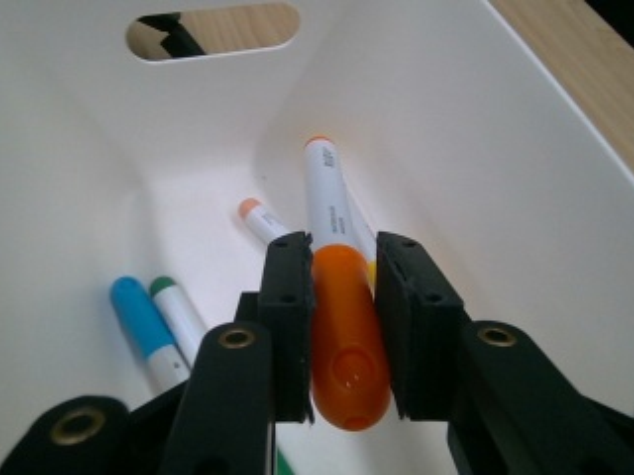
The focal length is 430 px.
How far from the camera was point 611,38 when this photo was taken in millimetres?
425

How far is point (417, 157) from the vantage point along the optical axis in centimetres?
22.7

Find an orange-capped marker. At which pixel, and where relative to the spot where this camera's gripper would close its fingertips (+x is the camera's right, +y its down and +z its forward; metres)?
(333, 260), offset (-0.001, 0.000, 0.009)

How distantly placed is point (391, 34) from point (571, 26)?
32.4cm

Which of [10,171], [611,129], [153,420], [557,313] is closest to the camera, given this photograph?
[153,420]

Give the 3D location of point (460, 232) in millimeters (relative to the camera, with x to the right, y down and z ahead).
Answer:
(69, -2, 210)

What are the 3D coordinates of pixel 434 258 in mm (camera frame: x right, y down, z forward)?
(64, 11, 236)

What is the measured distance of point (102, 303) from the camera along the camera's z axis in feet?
0.70

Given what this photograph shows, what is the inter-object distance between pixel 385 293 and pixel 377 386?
19 millimetres

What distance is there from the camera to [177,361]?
0.677 feet

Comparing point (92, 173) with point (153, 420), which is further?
point (92, 173)

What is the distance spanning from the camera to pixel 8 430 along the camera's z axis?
104mm

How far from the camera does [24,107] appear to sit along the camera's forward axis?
0.542ft

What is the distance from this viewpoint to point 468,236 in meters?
0.21

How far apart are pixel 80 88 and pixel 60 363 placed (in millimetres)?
124

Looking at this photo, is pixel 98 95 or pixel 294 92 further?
pixel 294 92

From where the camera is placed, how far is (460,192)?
7.97 inches
